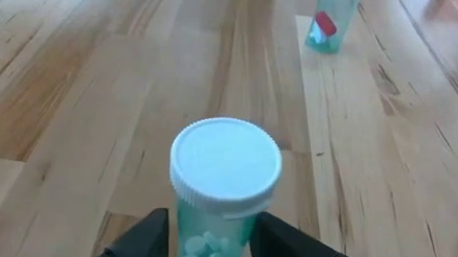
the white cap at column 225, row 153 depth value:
8 cm
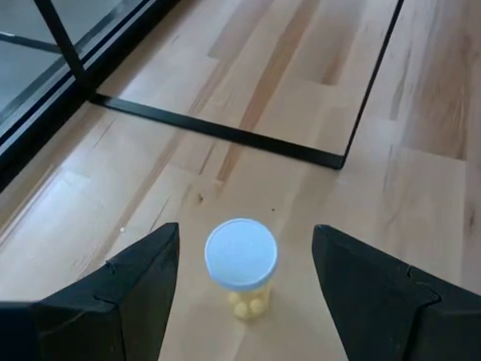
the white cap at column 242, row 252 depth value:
12 cm
